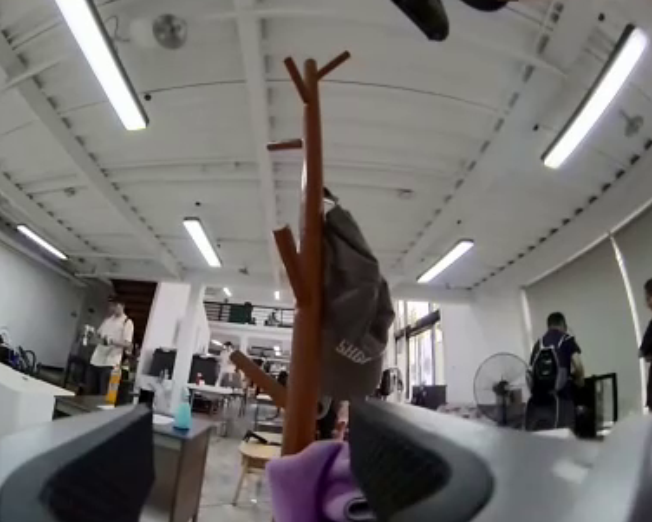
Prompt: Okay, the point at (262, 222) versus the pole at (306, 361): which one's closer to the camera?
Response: The pole at (306, 361) is nearer the lens.

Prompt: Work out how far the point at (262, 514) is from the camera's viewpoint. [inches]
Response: 54.6 in.

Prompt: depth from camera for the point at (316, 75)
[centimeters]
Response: Approximately 51.4 cm.

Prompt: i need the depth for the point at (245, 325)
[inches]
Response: About 168.7 in from the camera.

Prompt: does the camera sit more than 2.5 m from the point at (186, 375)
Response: yes

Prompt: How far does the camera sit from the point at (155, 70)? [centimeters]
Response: Approximately 132.5 cm.

